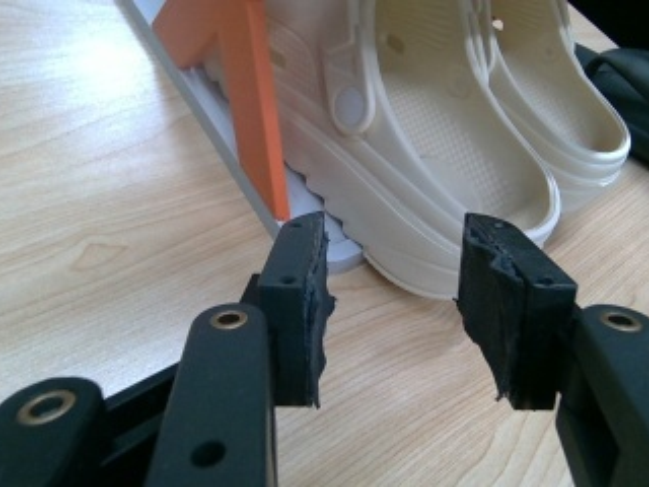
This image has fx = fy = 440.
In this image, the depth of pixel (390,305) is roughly 0.21 m.
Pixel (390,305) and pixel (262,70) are 0.12 m apart.
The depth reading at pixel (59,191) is 0.20 m.
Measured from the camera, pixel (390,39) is 0.26 m away.
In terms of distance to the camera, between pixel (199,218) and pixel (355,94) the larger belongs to pixel (199,218).
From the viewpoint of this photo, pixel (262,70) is 0.18 m away.
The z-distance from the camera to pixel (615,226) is 0.31 m.
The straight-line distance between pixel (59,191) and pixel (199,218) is 0.06 m.
